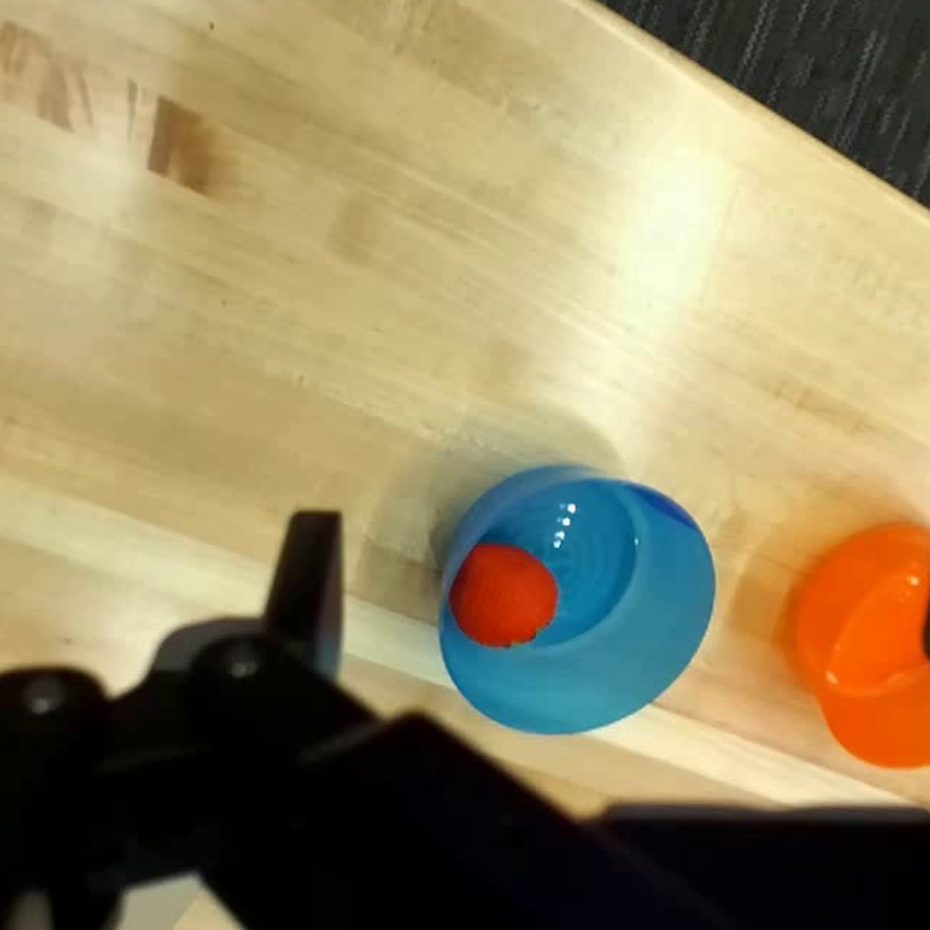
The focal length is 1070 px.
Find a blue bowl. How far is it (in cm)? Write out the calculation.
Pixel: (601, 529)
Opposite edges: (530, 731), (613, 479)
Size in pixels = √((613 − 530)² + (731 − 479)²) = 265 px
Physical size ≈ 11.5 cm
Depth = focal length × physical size ÷ size in pixels = 1070 × 11.5 ÷ 265 = 46.4 cm
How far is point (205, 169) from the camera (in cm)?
39.6
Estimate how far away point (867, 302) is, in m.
0.48
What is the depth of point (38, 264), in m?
0.39
